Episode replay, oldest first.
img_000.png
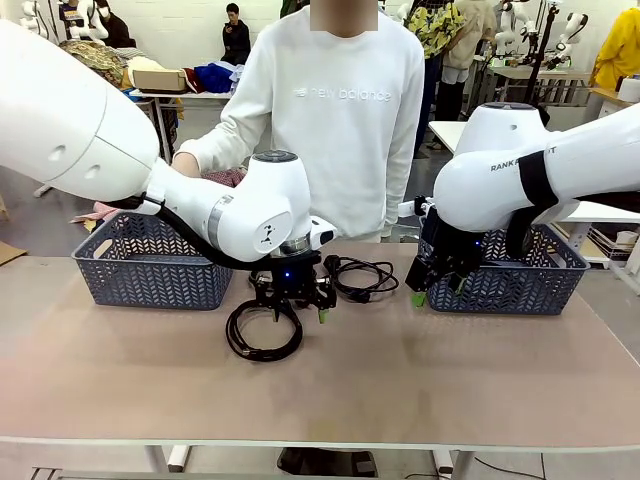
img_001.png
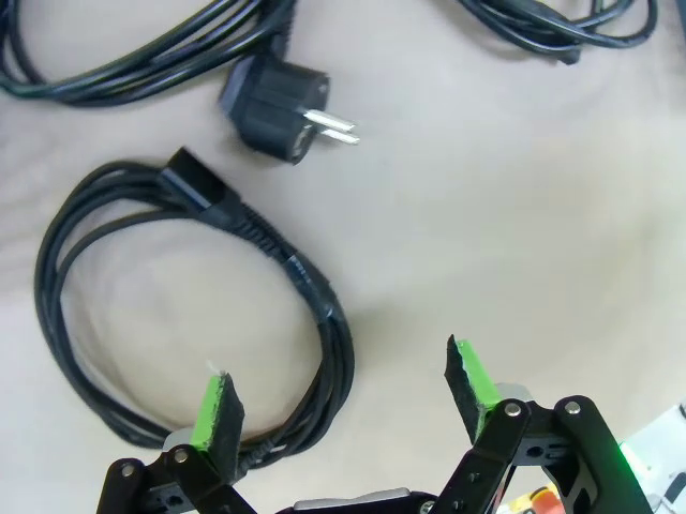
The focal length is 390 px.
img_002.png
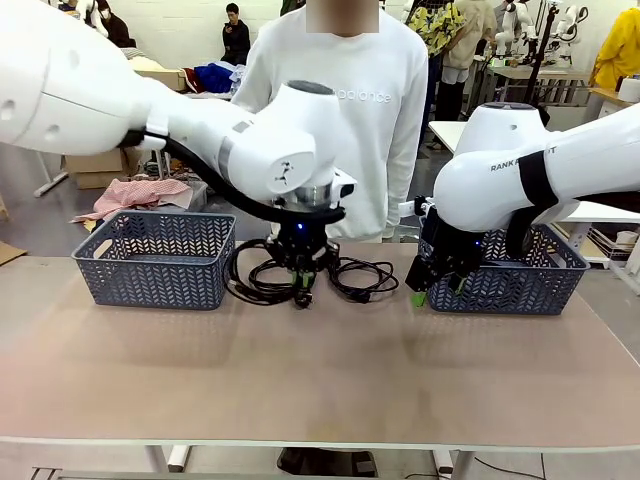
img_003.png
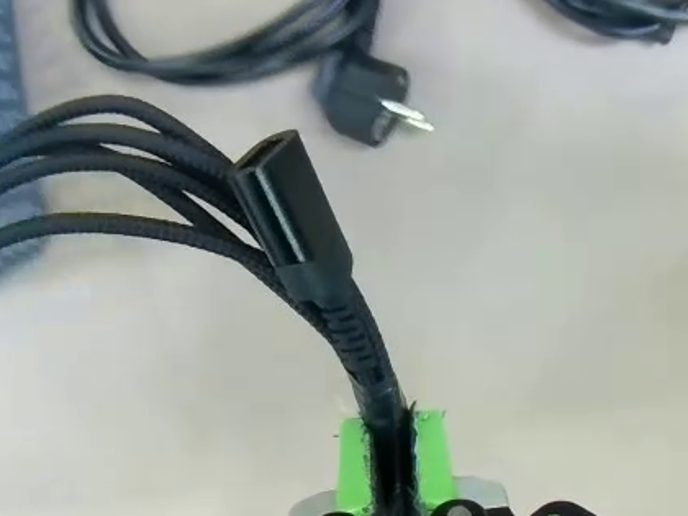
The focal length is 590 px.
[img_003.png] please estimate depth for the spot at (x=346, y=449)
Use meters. 0.130
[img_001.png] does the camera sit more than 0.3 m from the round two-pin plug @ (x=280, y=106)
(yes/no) No
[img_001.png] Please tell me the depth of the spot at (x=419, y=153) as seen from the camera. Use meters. 0.169
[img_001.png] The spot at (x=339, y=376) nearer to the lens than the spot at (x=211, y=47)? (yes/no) No
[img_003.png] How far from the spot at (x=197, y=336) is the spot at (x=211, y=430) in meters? 0.056
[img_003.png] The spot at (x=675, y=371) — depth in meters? 0.285
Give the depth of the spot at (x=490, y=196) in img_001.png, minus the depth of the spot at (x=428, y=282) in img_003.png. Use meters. -0.109
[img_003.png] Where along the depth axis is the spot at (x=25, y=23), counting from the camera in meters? 0.281
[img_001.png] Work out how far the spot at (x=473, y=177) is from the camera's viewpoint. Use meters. 0.177
